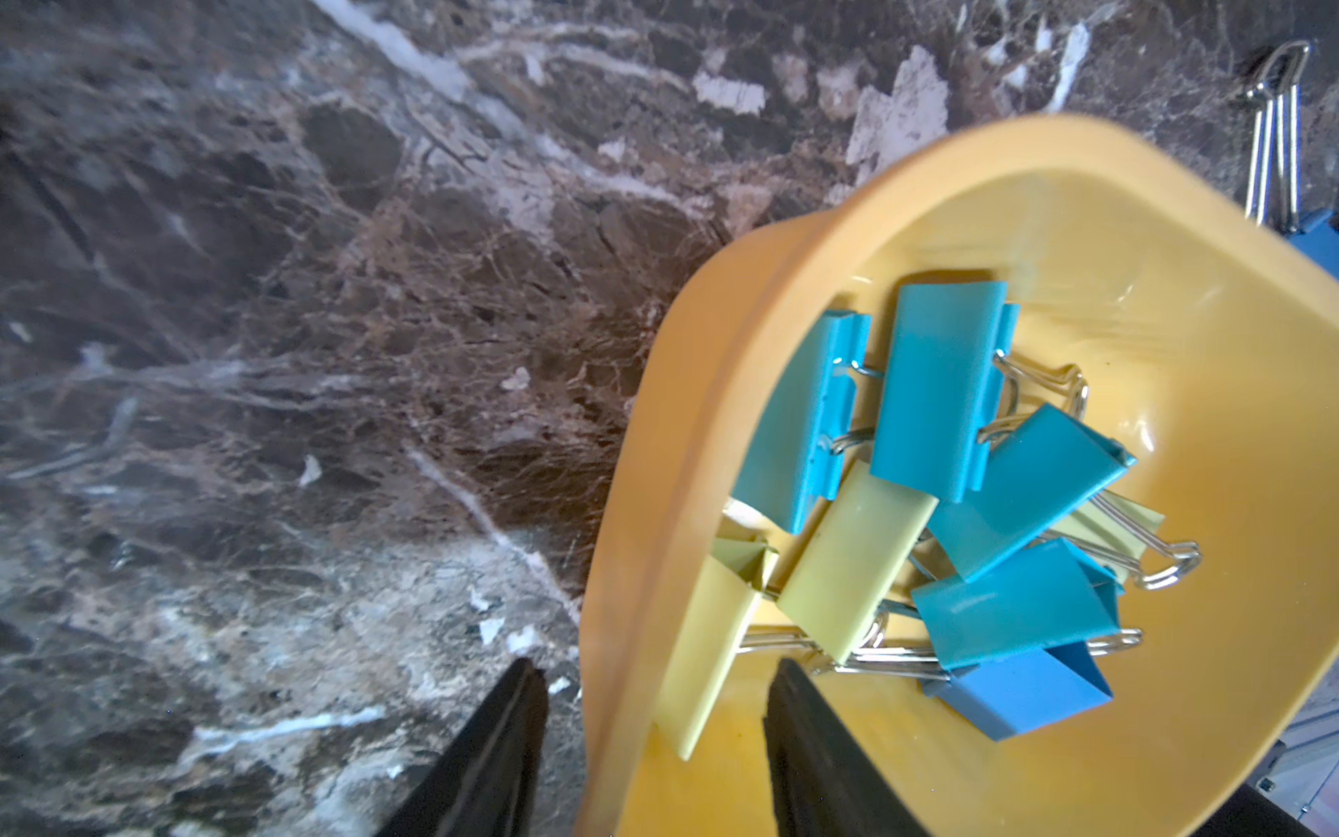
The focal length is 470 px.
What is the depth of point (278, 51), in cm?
8.2
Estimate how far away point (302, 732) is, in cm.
12.4
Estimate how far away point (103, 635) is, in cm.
10.3
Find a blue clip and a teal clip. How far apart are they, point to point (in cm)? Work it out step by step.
Blue clip: at (792, 466), depth ≈ 11.3 cm
Teal clip: at (955, 323), depth ≈ 11.2 cm
Offset in the image plane ≈ 5.0 cm
Depth offset = 11.3 - 11.2 = 0.1 cm
Total distance = √(offset in the image plane² + depth offset²) = √(5.0² + 0.1²) = 5.0 cm
